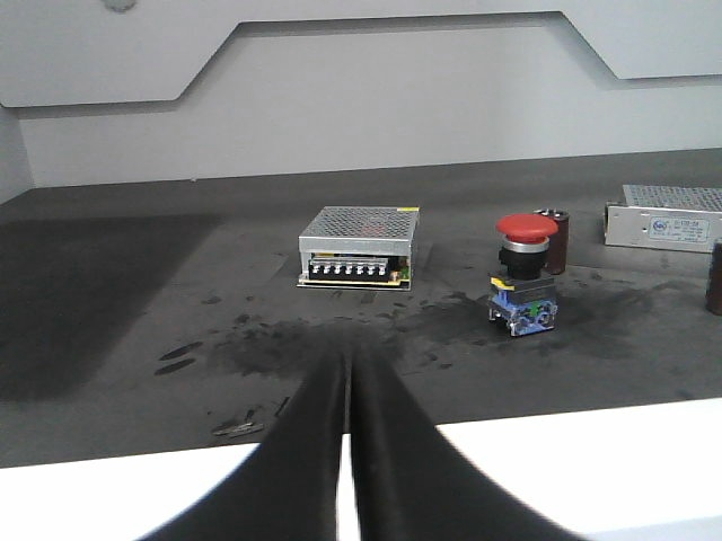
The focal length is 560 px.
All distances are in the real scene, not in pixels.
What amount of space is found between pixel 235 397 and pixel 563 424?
177 mm

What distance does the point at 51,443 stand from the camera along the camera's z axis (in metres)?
0.29

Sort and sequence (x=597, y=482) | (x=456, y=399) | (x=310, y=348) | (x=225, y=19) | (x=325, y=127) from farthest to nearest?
(x=325, y=127), (x=225, y=19), (x=310, y=348), (x=456, y=399), (x=597, y=482)

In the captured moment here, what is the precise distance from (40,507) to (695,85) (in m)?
1.14

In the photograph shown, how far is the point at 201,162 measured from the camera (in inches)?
37.17

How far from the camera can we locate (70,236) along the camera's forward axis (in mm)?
654

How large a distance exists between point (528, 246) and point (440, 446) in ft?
1.01

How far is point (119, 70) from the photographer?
862 millimetres

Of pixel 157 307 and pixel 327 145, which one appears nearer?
pixel 157 307

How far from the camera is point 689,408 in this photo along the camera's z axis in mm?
265

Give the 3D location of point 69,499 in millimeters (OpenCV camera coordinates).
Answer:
(-113, 103, 228)

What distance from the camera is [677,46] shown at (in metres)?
0.94

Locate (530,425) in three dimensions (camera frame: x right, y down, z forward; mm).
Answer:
(83, 82, 258)

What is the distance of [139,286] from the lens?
19.43 inches

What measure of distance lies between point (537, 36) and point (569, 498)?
0.87 m

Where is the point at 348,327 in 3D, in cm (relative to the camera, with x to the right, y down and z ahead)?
(-0.1, 5.9, 40.2)

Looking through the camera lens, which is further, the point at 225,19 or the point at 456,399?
the point at 225,19

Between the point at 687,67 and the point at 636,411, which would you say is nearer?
the point at 636,411

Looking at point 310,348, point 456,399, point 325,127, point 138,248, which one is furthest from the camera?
point 325,127

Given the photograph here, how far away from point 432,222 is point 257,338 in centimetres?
31.3

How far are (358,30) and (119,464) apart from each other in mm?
795

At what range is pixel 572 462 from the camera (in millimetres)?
236

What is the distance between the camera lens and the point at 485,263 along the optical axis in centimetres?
51.5
